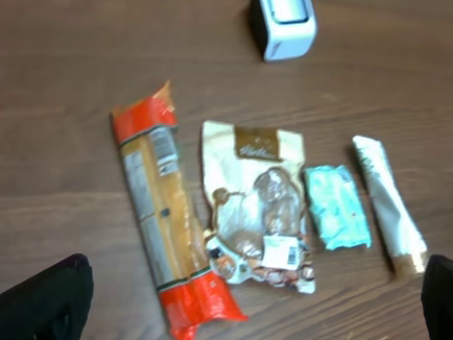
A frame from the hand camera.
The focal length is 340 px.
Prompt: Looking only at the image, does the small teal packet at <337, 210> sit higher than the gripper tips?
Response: Yes.

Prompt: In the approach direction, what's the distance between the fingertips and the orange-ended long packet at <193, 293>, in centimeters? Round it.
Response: Estimated 18cm.

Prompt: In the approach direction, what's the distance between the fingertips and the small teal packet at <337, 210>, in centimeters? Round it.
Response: Estimated 32cm.

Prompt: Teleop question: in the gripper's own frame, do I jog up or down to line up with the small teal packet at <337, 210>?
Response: Move down.

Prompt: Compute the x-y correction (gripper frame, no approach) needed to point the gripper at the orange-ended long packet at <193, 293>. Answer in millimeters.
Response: Shift 60mm to the left and 213mm down.

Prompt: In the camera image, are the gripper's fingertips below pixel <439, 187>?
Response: Yes.

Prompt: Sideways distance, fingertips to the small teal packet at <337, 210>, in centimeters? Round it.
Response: 12cm to the right, more or less.

